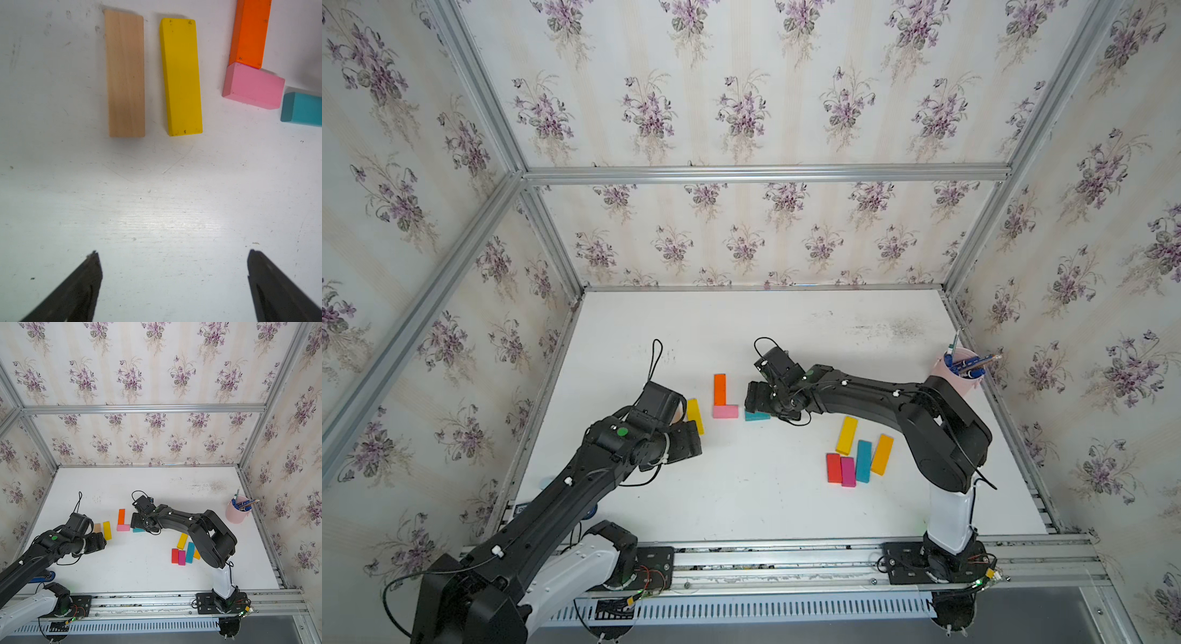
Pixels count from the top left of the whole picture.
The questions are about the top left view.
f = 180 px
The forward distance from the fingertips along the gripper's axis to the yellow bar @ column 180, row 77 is 10.5 cm.
